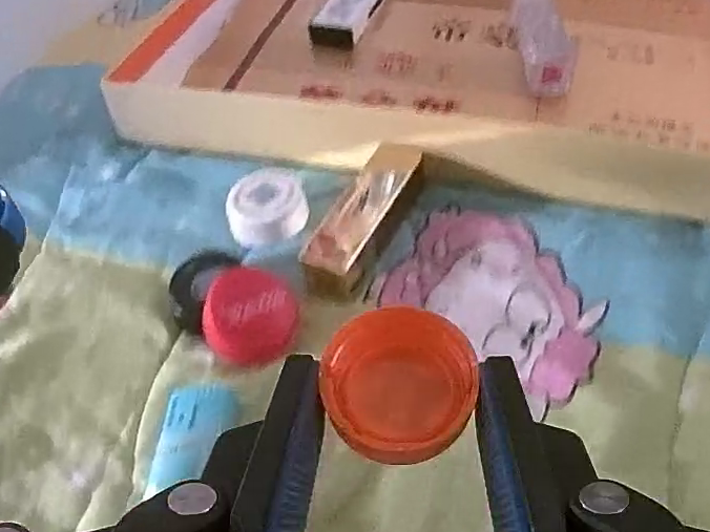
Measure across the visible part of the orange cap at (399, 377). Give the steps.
Actual span ≈ 3.0 cm
Edges: (399, 304), (399, 464)
Span in the image = 464 - 304 = 160 px
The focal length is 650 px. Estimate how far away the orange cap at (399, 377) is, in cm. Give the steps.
Distance from the camera = focal length * actual span / span in the image = 650 * 3.0 / 160 = 12.2 cm
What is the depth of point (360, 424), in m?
0.11
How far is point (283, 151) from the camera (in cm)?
25.9
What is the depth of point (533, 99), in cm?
28.6
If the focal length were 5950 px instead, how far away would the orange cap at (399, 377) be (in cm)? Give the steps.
Distance from the camera = focal length * actual span / span in the image = 5950 * 3.0 / 160 = 111.6 cm
